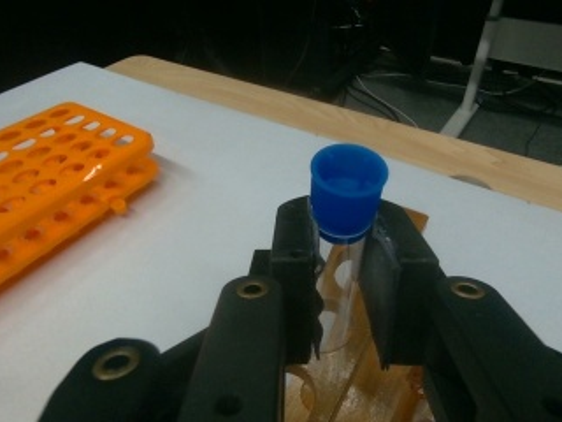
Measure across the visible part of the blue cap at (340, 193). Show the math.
Physical span ≈ 1.3 cm
Edge pixels: (311, 193), (380, 193)
Span in pixels = 380 - 311 = 69 px
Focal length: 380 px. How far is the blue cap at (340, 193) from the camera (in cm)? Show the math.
Distance = focal length * physical span / span in pixels = 380 * 1.3 / 69 = 7.2 cm
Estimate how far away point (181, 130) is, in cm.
40.4
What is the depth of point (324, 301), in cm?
9.1
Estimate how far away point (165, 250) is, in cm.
28.2
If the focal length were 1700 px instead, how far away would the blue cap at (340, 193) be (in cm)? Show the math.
Distance = focal length * physical span / span in pixels = 1700 * 1.3 / 69 = 32.0 cm
